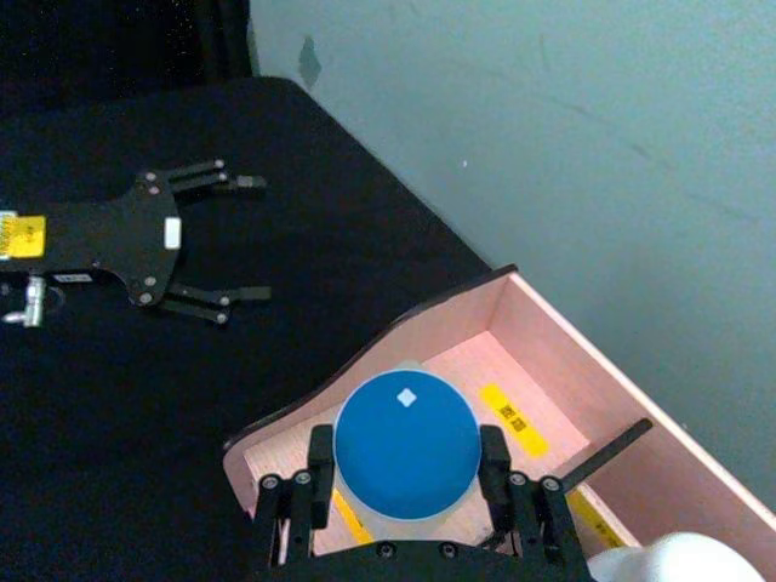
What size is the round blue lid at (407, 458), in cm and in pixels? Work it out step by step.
Actual size ≈ 4.6 cm
Edges: (407, 370), (407, 518)
Size in pixels = 518 - 370 = 148 px
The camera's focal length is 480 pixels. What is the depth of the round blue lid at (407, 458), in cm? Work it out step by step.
Distance from the camera = focal length × actual size / size in pixels = 480 × 4.6 / 148 = 14.9 cm
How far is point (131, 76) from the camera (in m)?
0.771
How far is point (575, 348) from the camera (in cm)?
25.7
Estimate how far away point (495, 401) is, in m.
0.285
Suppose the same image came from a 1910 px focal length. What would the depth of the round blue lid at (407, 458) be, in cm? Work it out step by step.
Distance from the camera = focal length × actual size / size in pixels = 1910 × 4.6 / 148 = 59.4 cm
